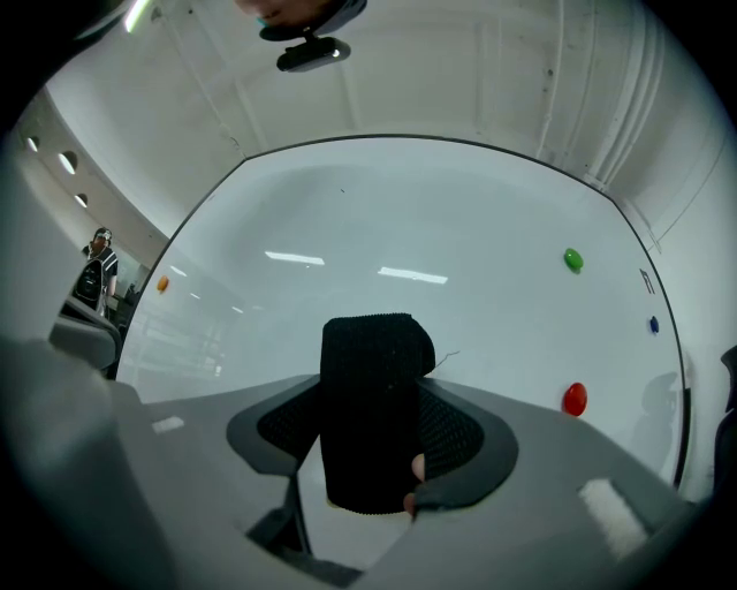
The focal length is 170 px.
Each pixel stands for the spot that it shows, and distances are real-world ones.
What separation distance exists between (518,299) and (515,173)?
0.964ft

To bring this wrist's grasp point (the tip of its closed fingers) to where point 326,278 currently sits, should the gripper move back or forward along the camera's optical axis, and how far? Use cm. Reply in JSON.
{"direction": "forward", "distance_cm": 5.5}

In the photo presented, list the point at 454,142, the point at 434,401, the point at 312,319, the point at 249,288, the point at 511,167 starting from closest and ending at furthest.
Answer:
the point at 434,401
the point at 312,319
the point at 249,288
the point at 511,167
the point at 454,142

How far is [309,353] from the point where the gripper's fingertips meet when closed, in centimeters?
4.9

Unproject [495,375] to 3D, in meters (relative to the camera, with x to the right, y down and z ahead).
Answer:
(0.096, 0.064, 0.109)

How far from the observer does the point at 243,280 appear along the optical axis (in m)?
0.172

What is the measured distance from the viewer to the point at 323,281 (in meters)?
0.160

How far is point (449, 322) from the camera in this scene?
13.2 centimetres

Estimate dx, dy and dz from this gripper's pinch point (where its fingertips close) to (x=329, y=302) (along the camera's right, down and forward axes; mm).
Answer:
(-29, -44, 43)

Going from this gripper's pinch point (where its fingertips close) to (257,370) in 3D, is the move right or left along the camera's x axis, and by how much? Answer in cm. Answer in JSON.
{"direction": "left", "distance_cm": 9.0}

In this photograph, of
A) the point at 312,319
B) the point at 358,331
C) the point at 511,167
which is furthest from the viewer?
the point at 511,167

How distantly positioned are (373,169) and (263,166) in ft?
1.011

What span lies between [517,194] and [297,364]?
14.59 inches

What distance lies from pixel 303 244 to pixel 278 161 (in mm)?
336

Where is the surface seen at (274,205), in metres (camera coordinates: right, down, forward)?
(-0.149, -0.134, 0.234)

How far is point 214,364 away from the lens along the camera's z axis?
0.425 feet

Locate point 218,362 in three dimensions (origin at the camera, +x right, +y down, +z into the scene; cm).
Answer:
(-14.9, 6.9, 13.0)

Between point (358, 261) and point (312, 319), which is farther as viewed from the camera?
point (358, 261)

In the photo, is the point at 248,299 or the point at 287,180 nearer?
the point at 248,299

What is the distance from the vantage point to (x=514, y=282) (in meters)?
0.141

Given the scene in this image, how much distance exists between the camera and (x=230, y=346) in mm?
137

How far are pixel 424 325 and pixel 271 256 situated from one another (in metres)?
0.179

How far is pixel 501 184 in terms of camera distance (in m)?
0.217

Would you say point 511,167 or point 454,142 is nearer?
point 511,167

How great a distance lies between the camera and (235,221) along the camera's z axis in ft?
0.761

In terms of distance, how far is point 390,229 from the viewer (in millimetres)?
183

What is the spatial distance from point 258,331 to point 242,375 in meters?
0.042
